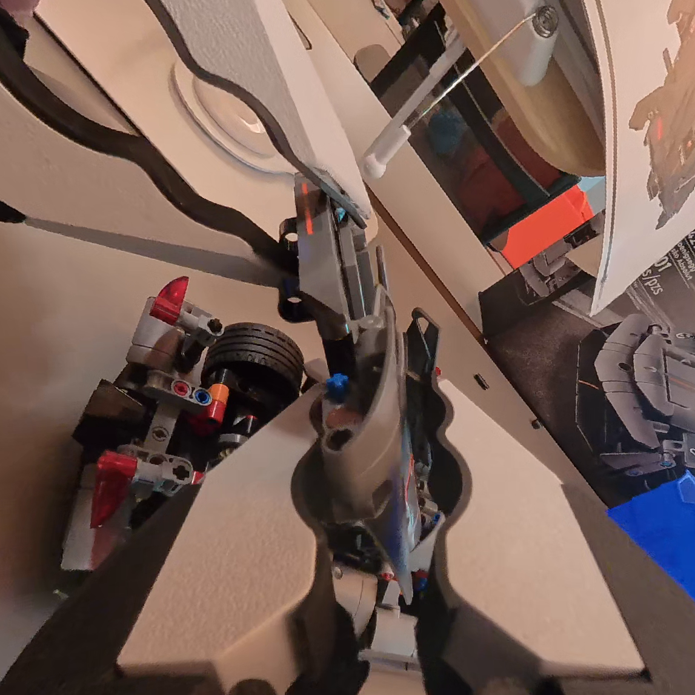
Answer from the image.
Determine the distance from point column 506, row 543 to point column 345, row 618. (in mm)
around 97 mm
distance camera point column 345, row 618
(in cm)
around 15 cm
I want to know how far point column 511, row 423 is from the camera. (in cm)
around 43 cm
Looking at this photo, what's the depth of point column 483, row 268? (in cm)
around 57 cm
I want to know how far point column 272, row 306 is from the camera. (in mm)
around 296 mm
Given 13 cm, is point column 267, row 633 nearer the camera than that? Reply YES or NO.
YES
